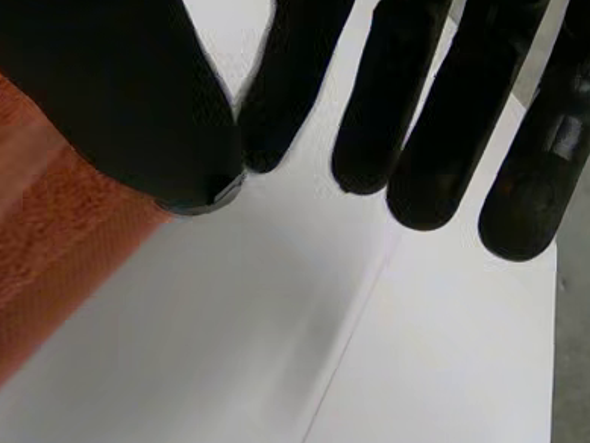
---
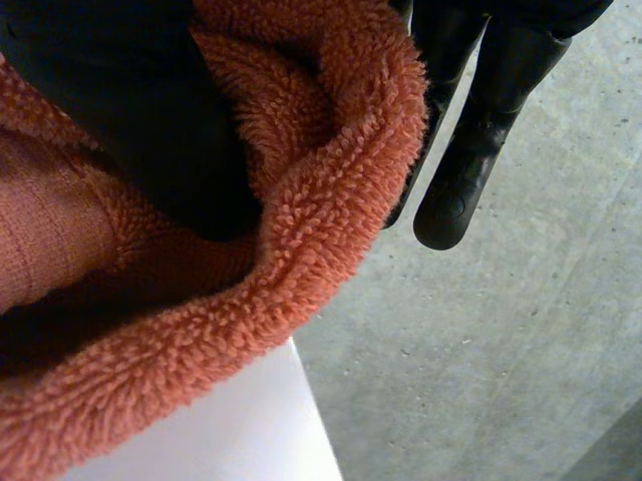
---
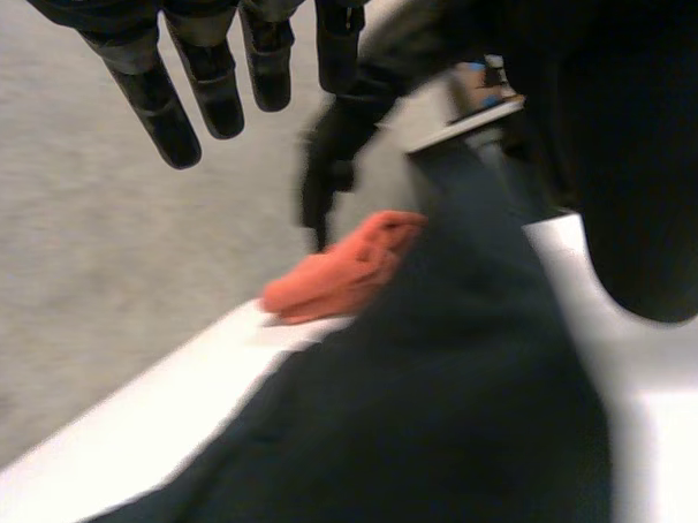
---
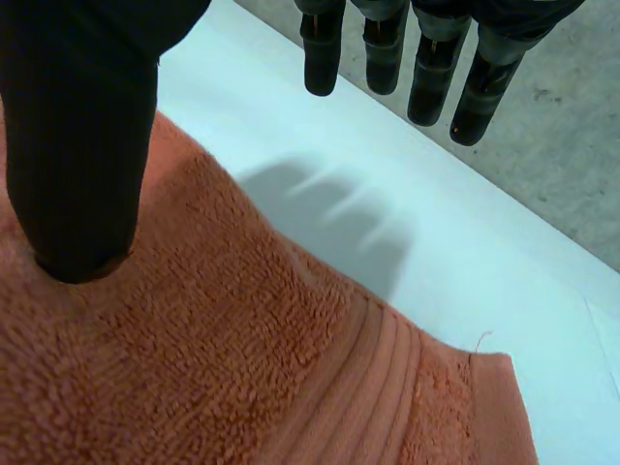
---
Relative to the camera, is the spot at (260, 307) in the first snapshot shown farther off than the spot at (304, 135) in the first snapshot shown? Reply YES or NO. NO
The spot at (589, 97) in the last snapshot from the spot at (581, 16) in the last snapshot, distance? 7.9 cm
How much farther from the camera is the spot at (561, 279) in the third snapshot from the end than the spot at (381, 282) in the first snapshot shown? 40.4 cm
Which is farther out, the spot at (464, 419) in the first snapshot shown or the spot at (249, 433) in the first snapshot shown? the spot at (464, 419) in the first snapshot shown
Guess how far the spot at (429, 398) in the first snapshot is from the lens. 24.3 cm
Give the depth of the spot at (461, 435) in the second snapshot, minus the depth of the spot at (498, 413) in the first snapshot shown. 45.2 cm
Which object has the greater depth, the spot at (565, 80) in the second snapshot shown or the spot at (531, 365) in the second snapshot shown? the spot at (531, 365) in the second snapshot shown
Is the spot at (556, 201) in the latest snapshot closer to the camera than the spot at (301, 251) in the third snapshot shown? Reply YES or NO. YES
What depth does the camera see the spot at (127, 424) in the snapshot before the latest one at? 52.0 cm
